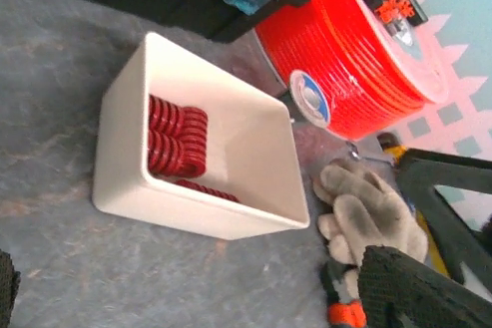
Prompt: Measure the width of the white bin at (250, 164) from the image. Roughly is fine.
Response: Around 155 mm

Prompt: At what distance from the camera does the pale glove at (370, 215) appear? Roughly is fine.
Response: Around 419 mm

